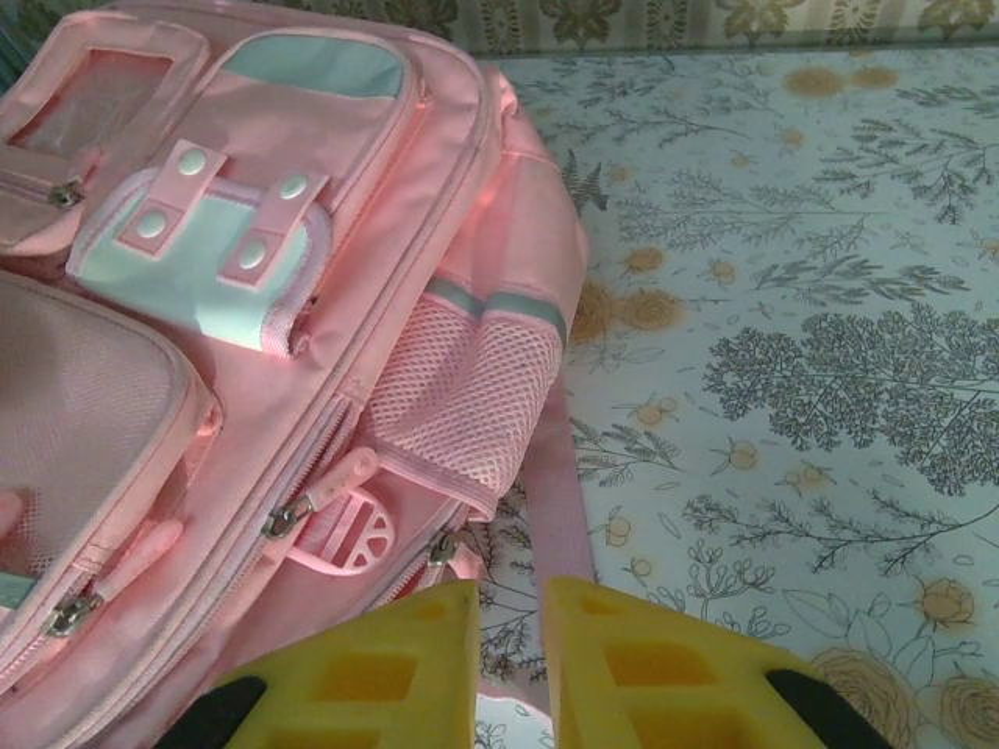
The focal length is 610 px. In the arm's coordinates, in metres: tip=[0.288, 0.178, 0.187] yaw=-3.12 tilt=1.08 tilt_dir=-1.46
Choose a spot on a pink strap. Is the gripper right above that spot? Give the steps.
Pink strap: at (561, 500)
Going straight down, the gripper lands at: (583, 734)
Offset right in the image: about -0.001 m
Offset up in the image: about 0.095 m
Image right, in the arm's axes = (cos(yaw), sin(yaw)) = (cos(-3.12), sin(-3.12)) = (-1.000, -0.022)
Image up, in the arm's axes = (-sin(yaw), cos(yaw)) = (0.022, -1.000)
Move = offset right * image right + offset up * image up = -0.001 * (-1.000, -0.022) + 0.095 * (0.022, -1.000) = (0.003, -0.095) m
Goal = tip + move = (0.288, 0.178) + (0.003, -0.095) = (0.291, 0.083) m
Length of the move = sqrt(0.003^2 + (-0.095)^2) = 0.095 m
Lined up (within 0.02 m)? 0.095 >= 0.02, so no
